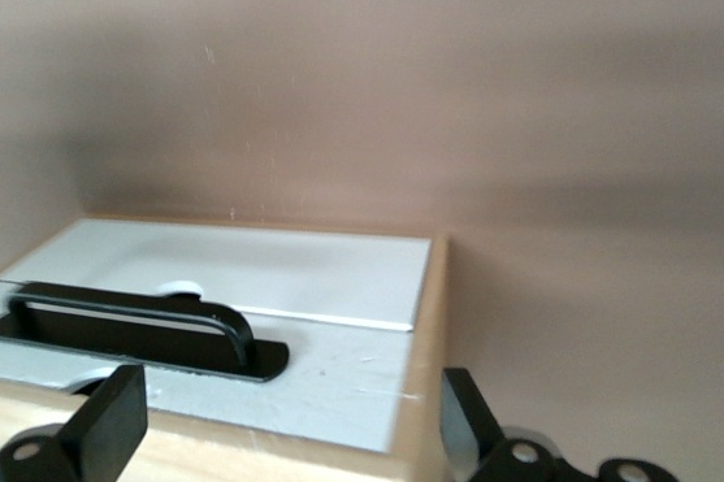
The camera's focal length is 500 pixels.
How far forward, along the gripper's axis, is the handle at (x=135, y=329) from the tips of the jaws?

0.132 metres.

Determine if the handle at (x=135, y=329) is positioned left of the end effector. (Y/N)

Y.

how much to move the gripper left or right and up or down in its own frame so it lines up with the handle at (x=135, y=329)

0.105 metres left, then 0.035 metres down.

